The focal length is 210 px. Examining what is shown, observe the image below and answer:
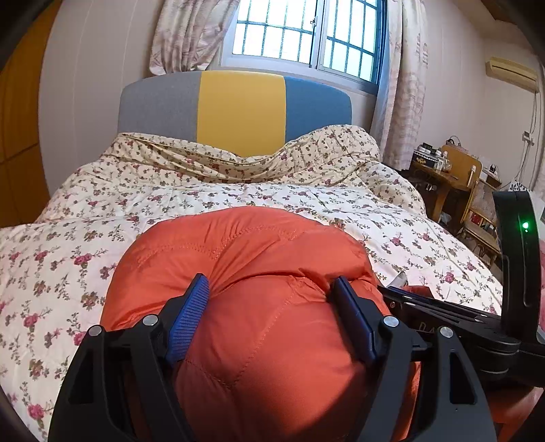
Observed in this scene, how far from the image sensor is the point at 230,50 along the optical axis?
0.894 metres

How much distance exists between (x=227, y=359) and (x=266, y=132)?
0.896 m

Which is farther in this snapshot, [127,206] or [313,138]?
[313,138]

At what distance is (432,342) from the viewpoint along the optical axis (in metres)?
0.057

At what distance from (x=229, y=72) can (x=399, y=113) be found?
40.34 inches

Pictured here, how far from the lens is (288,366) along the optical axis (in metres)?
0.066

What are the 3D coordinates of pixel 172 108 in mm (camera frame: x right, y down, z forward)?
(-416, -493, 702)

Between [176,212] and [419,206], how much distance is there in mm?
813

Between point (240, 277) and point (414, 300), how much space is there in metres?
0.137

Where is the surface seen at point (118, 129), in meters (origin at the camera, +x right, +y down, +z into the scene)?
(-0.676, -0.427, 0.661)

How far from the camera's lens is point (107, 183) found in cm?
49.0

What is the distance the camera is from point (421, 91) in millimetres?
899

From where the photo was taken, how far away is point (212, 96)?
733 millimetres

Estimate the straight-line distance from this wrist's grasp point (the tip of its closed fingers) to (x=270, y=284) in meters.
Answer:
0.028

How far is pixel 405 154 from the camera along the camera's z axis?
1127mm

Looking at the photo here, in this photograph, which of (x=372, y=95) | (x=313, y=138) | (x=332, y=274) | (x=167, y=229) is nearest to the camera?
(x=332, y=274)

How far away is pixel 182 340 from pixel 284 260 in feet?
0.224

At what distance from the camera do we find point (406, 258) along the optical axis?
277 mm

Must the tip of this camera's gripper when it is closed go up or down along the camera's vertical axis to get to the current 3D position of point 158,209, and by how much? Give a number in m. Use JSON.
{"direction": "up", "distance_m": 0.073}

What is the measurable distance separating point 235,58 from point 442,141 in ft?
6.381

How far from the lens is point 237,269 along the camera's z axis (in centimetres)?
11.9

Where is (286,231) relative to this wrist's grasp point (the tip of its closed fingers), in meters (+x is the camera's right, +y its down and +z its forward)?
(0.010, -0.032, 0.009)

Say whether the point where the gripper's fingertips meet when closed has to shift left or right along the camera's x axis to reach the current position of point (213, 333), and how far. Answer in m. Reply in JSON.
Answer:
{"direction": "left", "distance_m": 0.026}

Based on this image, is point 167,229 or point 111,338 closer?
point 111,338

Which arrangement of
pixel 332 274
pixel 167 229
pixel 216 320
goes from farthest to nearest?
pixel 167 229 > pixel 332 274 > pixel 216 320

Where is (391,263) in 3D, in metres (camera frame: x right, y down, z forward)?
(0.172, 0.053, 0.262)

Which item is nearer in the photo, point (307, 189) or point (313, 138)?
point (307, 189)
